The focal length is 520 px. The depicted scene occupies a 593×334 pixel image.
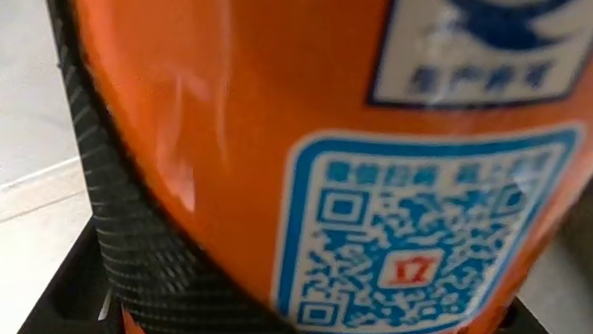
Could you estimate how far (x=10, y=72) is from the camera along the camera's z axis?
1.517 feet

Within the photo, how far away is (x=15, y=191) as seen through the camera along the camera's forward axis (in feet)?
1.951

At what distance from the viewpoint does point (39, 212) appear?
0.614m

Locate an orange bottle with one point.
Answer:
[347, 97]

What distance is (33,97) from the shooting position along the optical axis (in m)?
0.494

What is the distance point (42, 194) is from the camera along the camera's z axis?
0.605 metres

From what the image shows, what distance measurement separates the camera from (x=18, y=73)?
1.524 feet

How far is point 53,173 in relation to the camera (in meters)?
0.591
